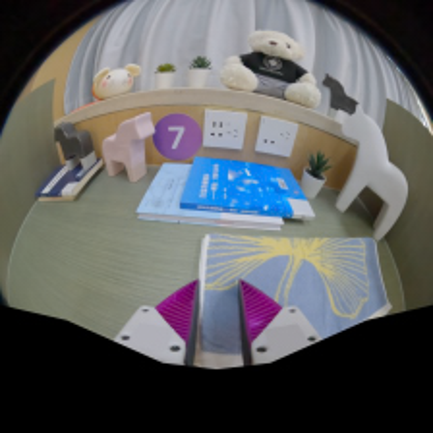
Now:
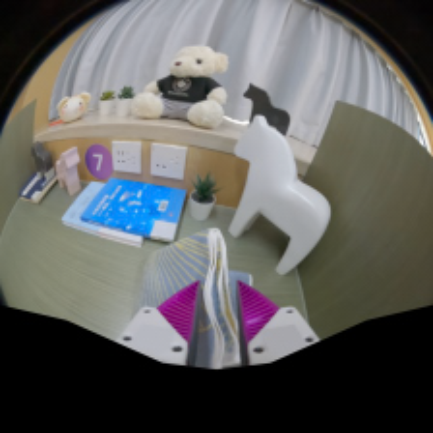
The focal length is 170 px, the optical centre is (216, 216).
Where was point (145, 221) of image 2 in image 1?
[279, 200]
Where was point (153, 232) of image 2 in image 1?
[296, 211]
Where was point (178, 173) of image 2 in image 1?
[286, 149]
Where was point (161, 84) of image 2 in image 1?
[245, 59]
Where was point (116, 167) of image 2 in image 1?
[208, 142]
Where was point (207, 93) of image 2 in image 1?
[300, 76]
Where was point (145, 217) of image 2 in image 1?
[275, 196]
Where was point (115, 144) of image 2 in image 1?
[209, 112]
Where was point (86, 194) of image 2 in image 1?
[163, 176]
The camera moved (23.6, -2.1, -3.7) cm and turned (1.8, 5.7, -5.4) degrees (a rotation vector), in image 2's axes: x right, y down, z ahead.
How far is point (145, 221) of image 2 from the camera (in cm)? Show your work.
In image 1: (279, 200)
Lens distortion: too large to triangulate
Depth by eye ≈ 34.0 cm
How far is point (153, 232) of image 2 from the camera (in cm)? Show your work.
In image 1: (296, 211)
Lens distortion: too large to triangulate
Depth by eye ≈ 32.4 cm
